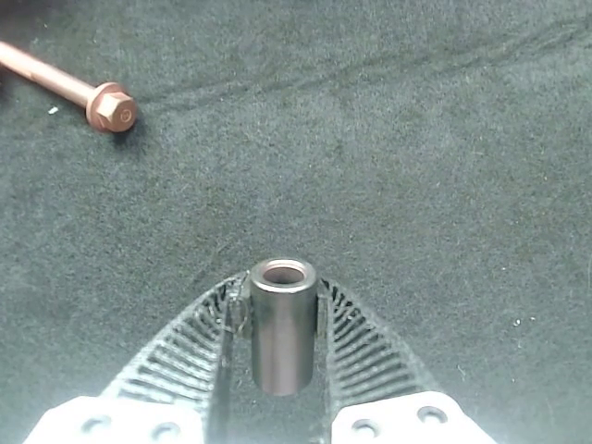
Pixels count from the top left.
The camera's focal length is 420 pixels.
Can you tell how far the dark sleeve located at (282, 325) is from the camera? Around 4.6 inches.
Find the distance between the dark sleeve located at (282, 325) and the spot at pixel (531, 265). Looks like 4.1 inches.
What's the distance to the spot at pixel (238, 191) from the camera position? That's 7.0 inches.
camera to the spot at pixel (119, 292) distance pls Estimated at 6.8 inches.
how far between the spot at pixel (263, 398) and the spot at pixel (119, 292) Somewhere around 2.8 inches.
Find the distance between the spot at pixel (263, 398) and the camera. Somewhere near 6.4 inches.
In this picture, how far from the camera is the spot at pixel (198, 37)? The depth is 7.5 inches.
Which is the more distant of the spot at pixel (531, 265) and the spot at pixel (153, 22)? The more distant is the spot at pixel (153, 22).
